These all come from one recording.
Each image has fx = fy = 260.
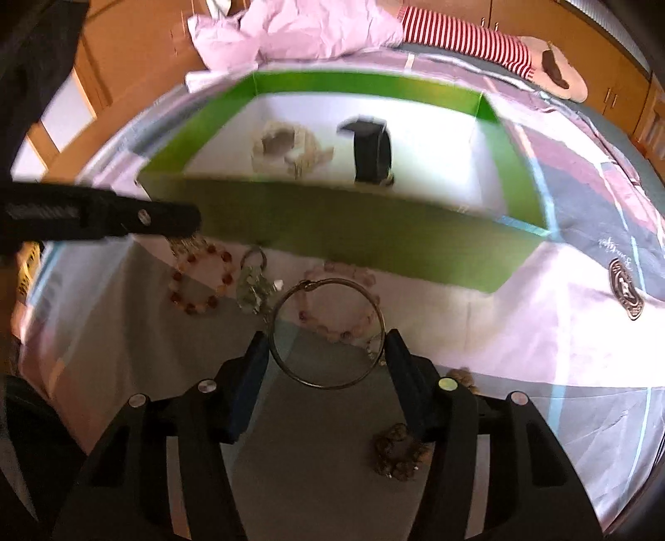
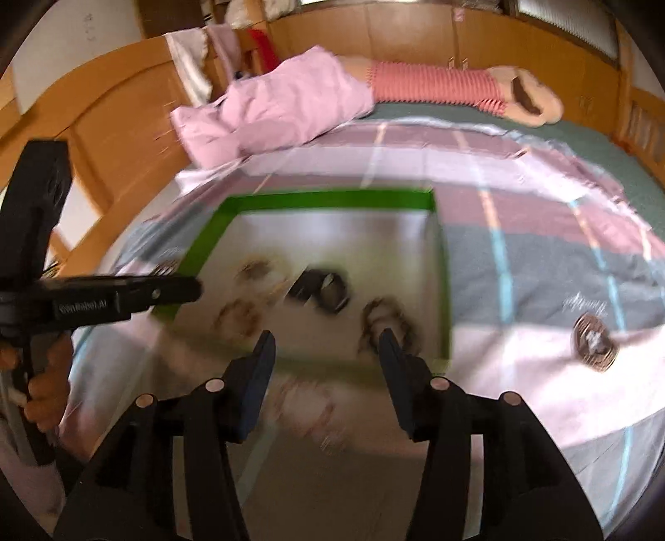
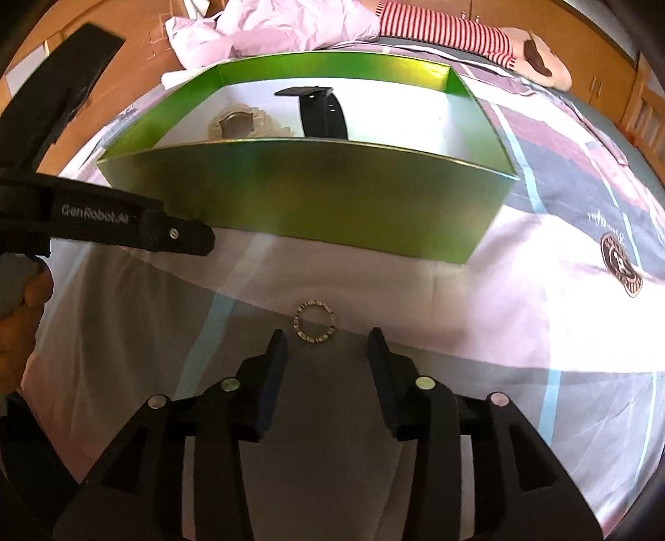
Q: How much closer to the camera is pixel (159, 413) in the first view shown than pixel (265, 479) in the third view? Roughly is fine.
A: 31 millimeters.
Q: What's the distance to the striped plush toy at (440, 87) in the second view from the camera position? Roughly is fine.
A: ~697 millimeters.
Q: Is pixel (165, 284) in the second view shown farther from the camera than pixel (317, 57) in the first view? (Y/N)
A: N.
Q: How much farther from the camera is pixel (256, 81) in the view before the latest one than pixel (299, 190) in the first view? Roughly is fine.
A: 428 millimeters.
